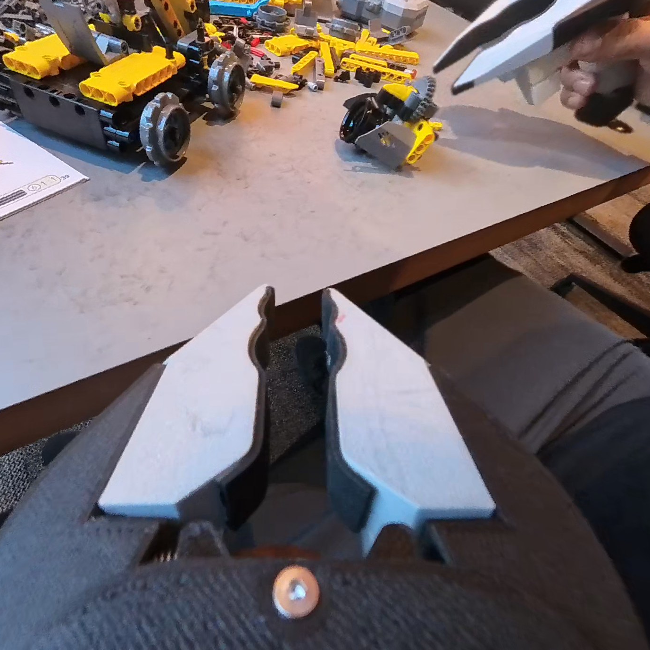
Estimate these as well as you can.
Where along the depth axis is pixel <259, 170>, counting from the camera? about 0.250 m
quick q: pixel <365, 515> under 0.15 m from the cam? yes
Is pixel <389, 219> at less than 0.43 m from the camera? yes
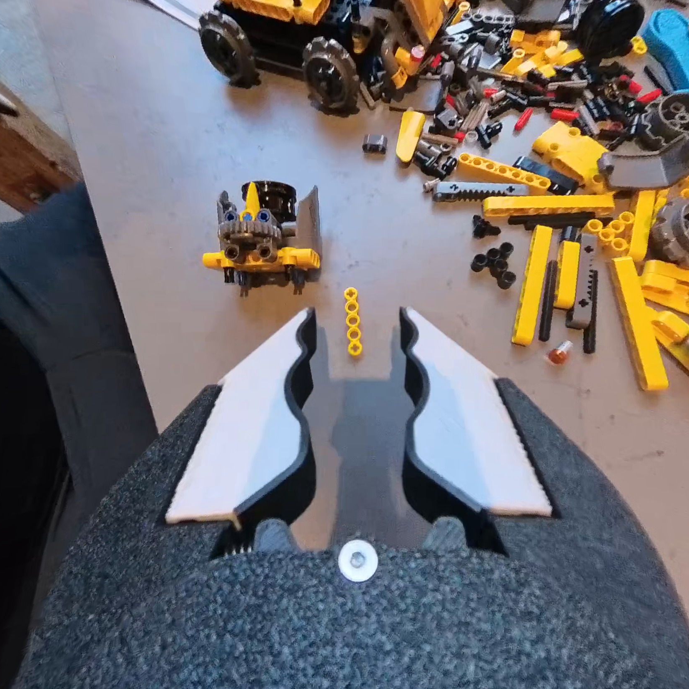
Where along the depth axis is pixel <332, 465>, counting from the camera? about 0.168 m
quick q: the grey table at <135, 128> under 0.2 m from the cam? no
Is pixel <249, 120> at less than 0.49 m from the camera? yes
